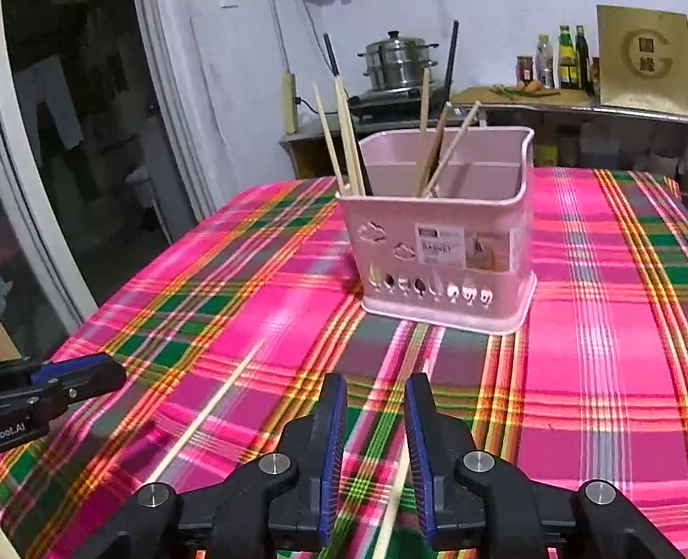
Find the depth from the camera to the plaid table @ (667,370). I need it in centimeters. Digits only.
20.6
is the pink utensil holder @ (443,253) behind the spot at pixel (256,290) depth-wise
No.
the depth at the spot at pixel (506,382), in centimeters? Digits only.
24.8
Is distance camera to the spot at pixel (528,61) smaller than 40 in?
No.
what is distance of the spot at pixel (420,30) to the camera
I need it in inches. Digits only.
55.2
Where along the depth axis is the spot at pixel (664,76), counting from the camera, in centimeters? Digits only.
72.4
